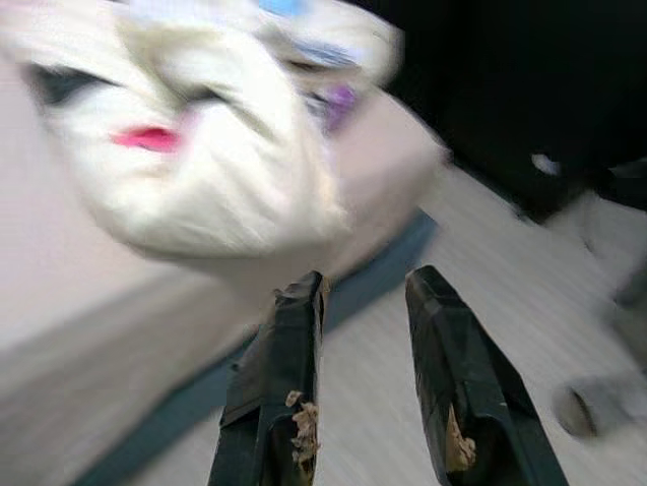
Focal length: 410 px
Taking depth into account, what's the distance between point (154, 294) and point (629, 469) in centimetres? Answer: 90 cm
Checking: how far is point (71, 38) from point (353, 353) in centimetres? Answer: 75 cm
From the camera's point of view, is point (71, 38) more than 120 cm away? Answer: No
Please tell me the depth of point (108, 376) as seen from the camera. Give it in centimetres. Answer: 47 cm
